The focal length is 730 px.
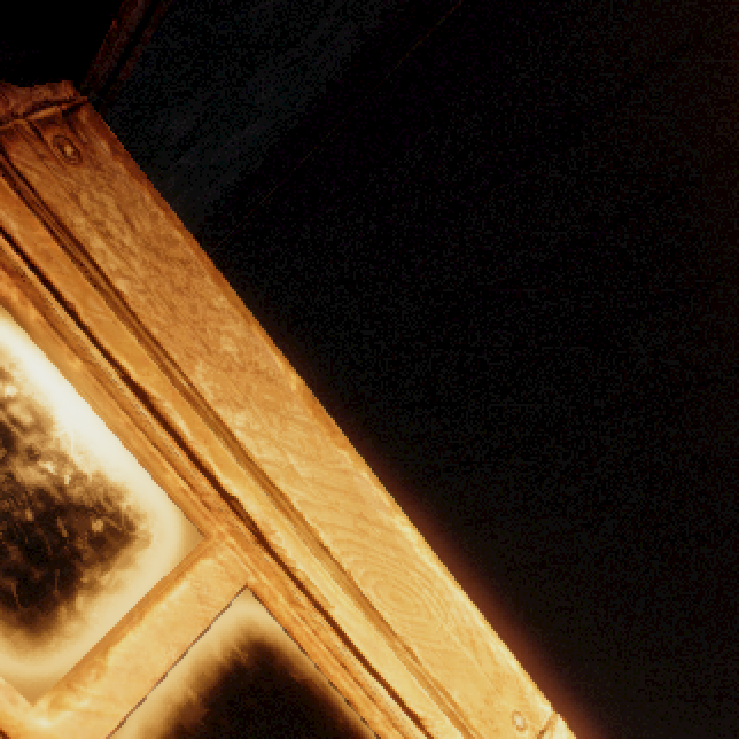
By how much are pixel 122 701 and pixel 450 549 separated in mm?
3248

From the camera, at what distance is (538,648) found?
3.91m

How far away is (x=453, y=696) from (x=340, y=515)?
323 mm

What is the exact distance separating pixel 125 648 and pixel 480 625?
0.56 meters

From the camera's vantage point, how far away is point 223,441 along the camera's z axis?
0.96 meters

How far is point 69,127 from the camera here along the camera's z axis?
3.19ft

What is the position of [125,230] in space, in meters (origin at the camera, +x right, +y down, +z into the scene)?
(-0.31, -0.16, 0.97)

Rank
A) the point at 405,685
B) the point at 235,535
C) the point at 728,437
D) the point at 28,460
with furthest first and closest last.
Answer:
1. the point at 28,460
2. the point at 728,437
3. the point at 405,685
4. the point at 235,535

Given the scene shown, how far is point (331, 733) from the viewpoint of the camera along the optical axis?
14.2ft

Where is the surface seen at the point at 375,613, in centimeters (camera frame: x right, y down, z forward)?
(1, 35, 100)

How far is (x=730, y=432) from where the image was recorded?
8.78 feet

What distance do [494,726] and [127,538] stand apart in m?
3.37

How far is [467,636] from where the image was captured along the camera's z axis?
109cm

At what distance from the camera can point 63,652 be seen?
11.6ft

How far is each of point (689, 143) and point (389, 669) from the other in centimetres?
195

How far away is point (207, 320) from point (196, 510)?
0.84 ft

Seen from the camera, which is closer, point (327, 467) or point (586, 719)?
point (327, 467)

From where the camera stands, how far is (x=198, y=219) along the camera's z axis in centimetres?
309

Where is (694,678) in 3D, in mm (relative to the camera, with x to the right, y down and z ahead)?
(1593, 1526, 3389)

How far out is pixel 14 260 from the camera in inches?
34.4

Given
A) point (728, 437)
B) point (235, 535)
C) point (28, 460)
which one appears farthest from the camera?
point (28, 460)

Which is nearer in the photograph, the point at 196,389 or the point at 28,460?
the point at 196,389

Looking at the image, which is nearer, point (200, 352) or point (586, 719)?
point (200, 352)
